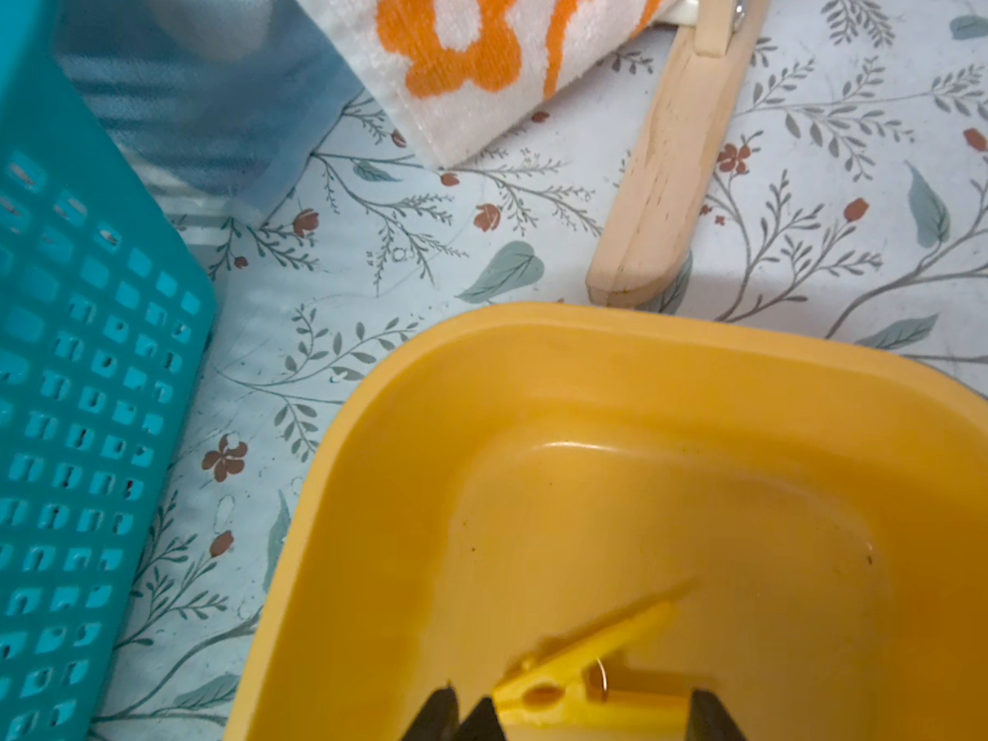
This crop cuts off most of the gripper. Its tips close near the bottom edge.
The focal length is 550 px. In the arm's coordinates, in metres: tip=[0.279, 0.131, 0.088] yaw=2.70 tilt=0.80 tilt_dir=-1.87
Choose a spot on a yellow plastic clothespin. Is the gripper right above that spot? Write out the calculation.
Yellow plastic clothespin: at (559, 690)
Where the gripper would land: (610, 681)
Error right in the picture: about -0.014 m
Error up in the picture: about -0.002 m
Picture right, in the arm's axes = (cos(yaw), sin(yaw)) = (cos(2.70), sin(2.70)) = (-0.904, 0.427)
Picture up, in the arm's axes = (-sin(yaw), cos(yaw)) = (-0.427, -0.904)
Move = error right * picture right + error up * picture up = -0.014 * (-0.904, 0.427) + (-0.002) * (-0.427, -0.904) = (0.014, -0.004) m
New position = tip + move = (0.279, 0.131) + (0.014, -0.004) = (0.293, 0.127) m
Length of the move = sqrt(0.014^2 + (-0.004)^2) = 0.015 m
Lined up (within 0.02 m)? 0.015 < 0.02, so yes
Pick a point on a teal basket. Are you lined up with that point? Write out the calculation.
Teal basket: at (4, 299)
Where the gripper would land: (610, 681)
Error right in the picture: about -0.135 m
Error up in the picture: about 0.082 m
Picture right, in the arm's axes = (cos(yaw), sin(yaw)) = (cos(2.70), sin(2.70)) = (-0.904, 0.427)
Picture up, in the arm's axes = (-sin(yaw), cos(yaw)) = (-0.427, -0.904)
Move = error right * picture right + error up * picture up = -0.135 * (-0.904, 0.427) + 0.082 * (-0.427, -0.904) = (0.087, -0.132) m
New position = tip + move = (0.279, 0.131) + (0.087, -0.132) = (0.366, -0.001) m
Length of the move = sqrt(0.087^2 + (-0.132)^2) = 0.158 m
Lined up (within 0.02 m)? 0.158 >= 0.02, so no
